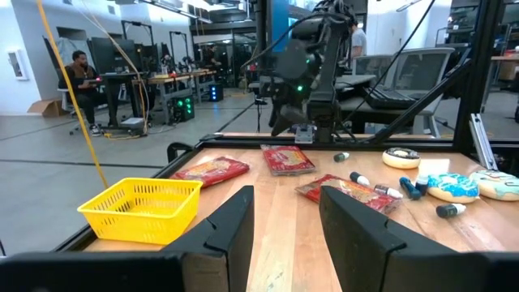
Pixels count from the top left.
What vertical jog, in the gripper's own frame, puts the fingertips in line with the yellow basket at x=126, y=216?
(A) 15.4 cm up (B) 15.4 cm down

(B)

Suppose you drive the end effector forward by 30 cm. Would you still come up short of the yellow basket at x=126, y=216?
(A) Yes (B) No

(B)

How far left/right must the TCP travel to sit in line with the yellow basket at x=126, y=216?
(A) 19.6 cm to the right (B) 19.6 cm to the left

(B)

